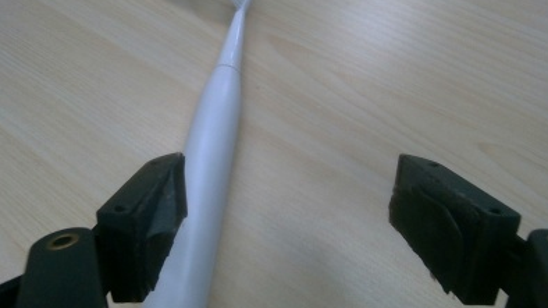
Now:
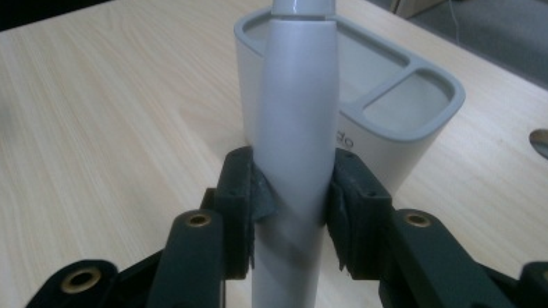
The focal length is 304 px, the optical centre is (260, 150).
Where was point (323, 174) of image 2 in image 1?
moved
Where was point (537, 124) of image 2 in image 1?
out of view
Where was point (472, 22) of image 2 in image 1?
out of view
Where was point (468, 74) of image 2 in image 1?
out of view
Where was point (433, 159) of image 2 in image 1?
out of view
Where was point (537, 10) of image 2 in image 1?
out of view
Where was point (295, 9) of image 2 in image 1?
moved
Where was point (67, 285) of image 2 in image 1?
on the gripper
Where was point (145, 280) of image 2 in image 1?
on the gripper
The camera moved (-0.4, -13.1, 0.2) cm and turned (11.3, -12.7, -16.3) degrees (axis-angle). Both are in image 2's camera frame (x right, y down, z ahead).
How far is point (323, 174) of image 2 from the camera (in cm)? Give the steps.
Match in image 1: it moved, so can't triangulate
Depth ~ 8.8 cm
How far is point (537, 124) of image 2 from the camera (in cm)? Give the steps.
Match in image 1: out of view, so can't triangulate
Depth ~ 31.7 cm
